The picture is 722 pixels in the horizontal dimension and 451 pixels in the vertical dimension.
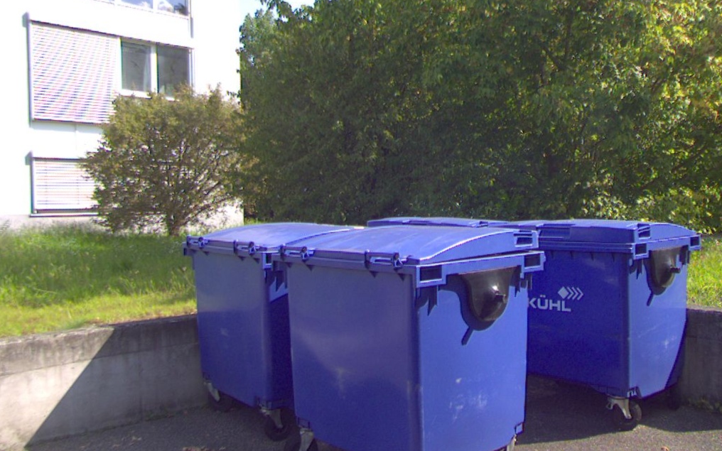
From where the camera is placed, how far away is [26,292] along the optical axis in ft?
20.7

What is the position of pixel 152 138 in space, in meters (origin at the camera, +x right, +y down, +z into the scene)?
(-4.10, -1.65, 14.01)

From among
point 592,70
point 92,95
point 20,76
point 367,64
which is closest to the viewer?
point 592,70

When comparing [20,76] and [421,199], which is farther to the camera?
[20,76]

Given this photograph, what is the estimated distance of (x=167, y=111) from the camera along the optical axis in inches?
550

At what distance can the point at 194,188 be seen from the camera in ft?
45.8

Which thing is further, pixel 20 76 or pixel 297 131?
pixel 20 76

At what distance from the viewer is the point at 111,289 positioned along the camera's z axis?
22.1 feet

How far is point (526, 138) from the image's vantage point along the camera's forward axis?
1007 centimetres

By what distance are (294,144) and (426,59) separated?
2.19 meters

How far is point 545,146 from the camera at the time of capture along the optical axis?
9591 millimetres

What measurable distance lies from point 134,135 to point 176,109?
94cm

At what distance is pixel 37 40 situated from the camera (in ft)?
54.5

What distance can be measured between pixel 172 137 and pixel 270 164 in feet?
14.5

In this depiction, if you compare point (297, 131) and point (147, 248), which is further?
point (147, 248)

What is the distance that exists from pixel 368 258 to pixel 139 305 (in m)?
3.01

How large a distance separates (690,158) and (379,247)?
7.95 meters

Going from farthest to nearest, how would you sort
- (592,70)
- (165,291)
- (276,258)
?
(592,70), (165,291), (276,258)

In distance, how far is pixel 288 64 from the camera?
10.3 m

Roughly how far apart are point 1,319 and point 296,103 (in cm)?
522

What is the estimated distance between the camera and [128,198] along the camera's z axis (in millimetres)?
13527

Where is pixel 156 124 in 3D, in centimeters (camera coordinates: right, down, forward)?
(-401, -191, 1402)

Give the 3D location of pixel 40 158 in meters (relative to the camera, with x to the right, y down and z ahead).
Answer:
(-7.46, -1.53, 16.68)
